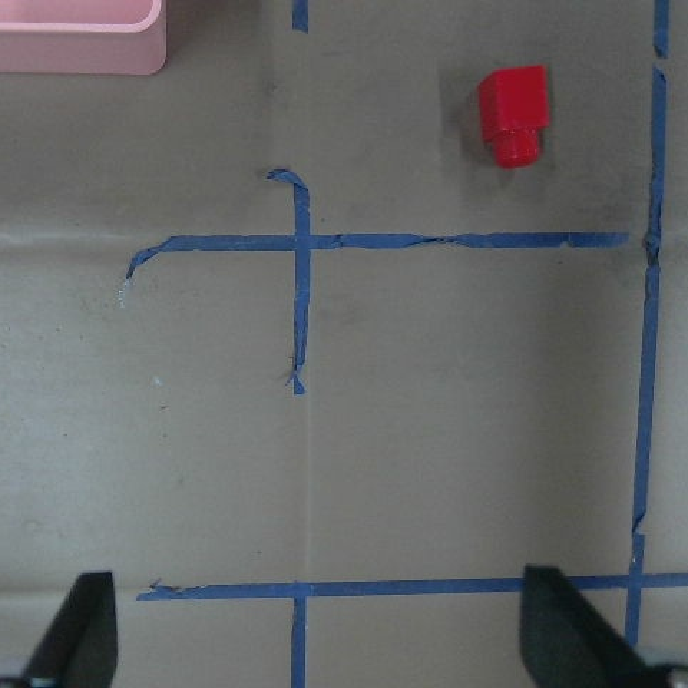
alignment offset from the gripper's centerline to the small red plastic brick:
5.4 inches to the right, 7.2 inches up
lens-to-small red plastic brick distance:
16.0 inches
